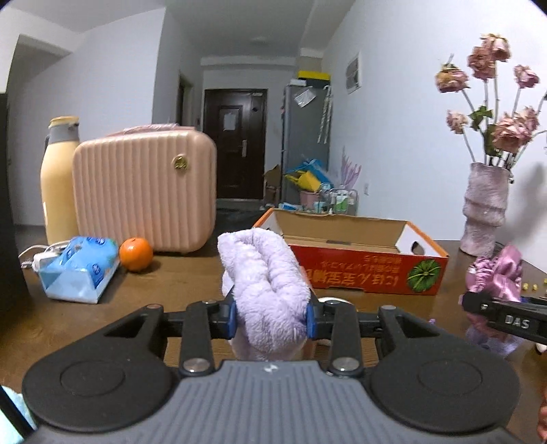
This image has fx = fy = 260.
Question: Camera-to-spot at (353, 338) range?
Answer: Roughly 7.4 cm.

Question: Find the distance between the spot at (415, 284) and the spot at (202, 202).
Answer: Roughly 39.5 cm.

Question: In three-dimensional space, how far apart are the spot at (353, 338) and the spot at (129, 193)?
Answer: Roughly 47.3 cm.

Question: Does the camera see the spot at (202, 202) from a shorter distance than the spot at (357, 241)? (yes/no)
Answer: Yes.

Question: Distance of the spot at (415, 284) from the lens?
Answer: Roughly 35.4 cm.

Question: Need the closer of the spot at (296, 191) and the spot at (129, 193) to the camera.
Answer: The spot at (129, 193).

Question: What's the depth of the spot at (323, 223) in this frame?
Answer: Roughly 58.5 cm.

